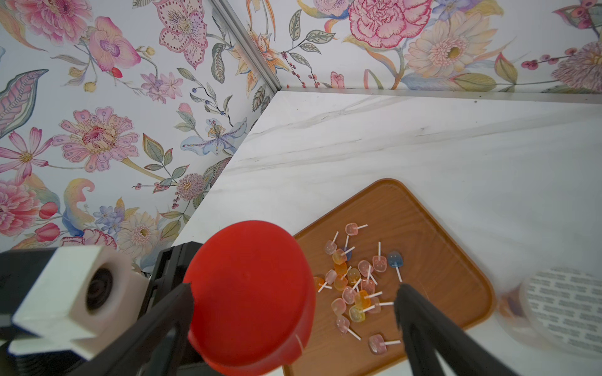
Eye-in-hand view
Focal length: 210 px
**From the spot where the gripper fingertips meet, where is the red lid? I want three numbers in cm, along the camera axes x right, y down, z forward.**
[-2.2, -0.7, 0.5]

